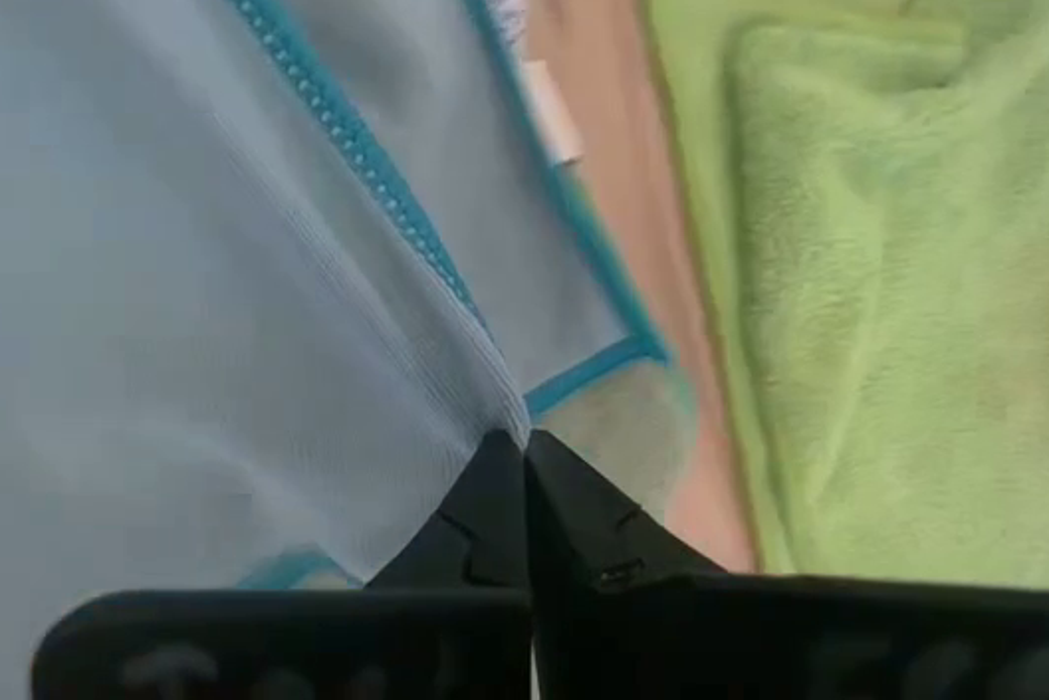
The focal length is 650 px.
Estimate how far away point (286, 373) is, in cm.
14.8
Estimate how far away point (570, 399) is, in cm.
16.3
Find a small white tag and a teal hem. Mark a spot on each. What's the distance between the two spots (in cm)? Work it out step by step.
Small white tag: at (554, 123), depth ≈ 14.9 cm
Teal hem: at (625, 351), depth ≈ 16.4 cm
Difference across the image ≈ 5.7 cm
Depth difference = 16.4 − 14.9 = 1.5 cm
Distance = √(difference across the image² + depth difference²) = √(5.7² + 1.5²) = 5.9 cm
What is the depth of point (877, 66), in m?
0.169
